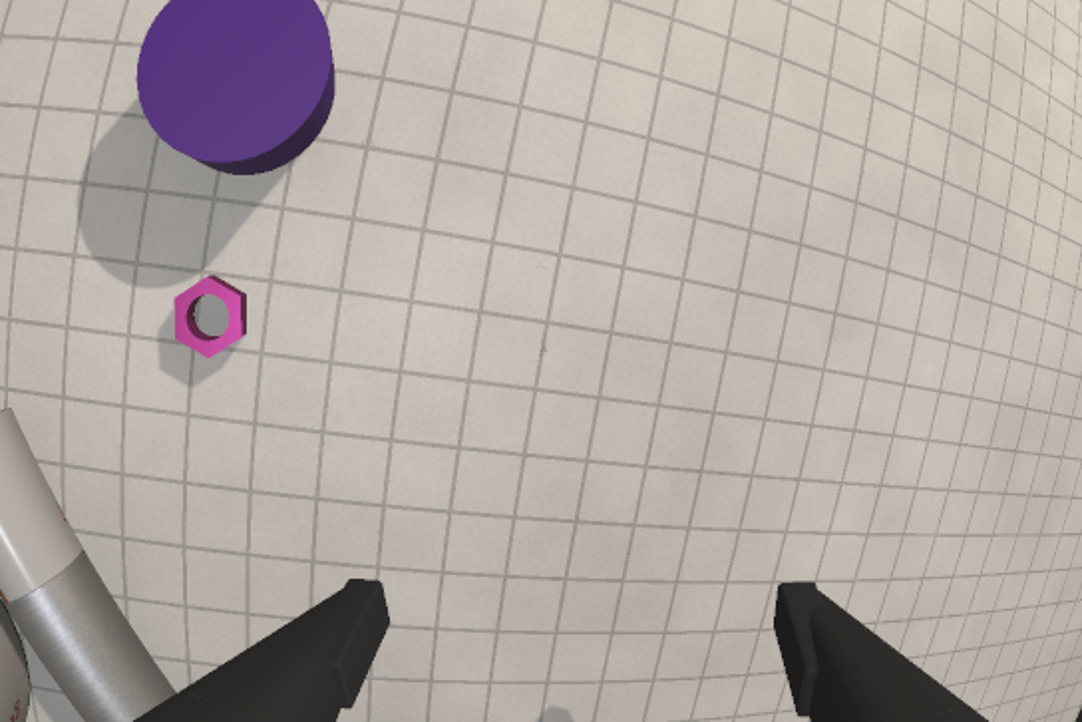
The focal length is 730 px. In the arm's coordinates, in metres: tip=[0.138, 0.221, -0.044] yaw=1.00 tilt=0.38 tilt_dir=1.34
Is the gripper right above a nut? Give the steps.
Nut: at (189, 325)
Going straight down, the gripper lands at: (534, 540)
Error right in the picture ≈ -0.065 m
Error up in the picture ≈ 0.052 m
Picture right, in the arm's axes = (cos(yaw), sin(yaw)) = (cos(1.00), sin(1.00)) = (0.540, 0.841)
Picture up, in the arm's axes = (-sin(yaw), cos(yaw)) = (-0.841, 0.540)
Move = error right × picture right + error up × picture up = -0.065 × (0.540, 0.841) + 0.052 × (-0.841, 0.540) = (-0.079, -0.027) m
New position = tip + move = (0.138, 0.221) + (-0.079, -0.027) = (0.059, 0.194) m
Distance to move = √((-0.079)² + (-0.027)²) = 0.083 m
Lined up (within 0.02 m)? 0.083 ≥ 0.02, so no
